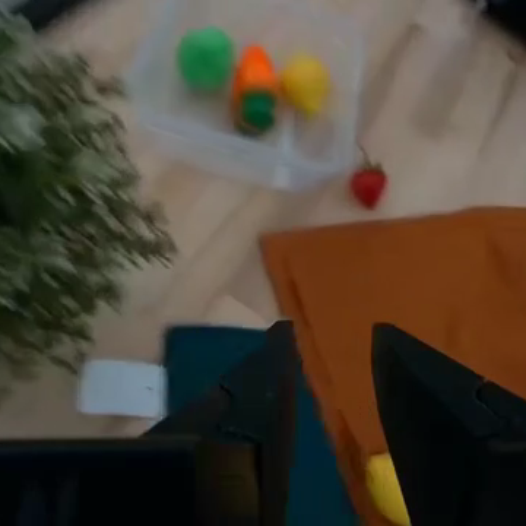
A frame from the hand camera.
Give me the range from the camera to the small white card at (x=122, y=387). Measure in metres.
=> 0.307 metres
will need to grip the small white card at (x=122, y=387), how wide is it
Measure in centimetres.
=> 3.5 centimetres
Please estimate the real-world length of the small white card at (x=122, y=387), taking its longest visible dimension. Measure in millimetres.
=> 54 millimetres
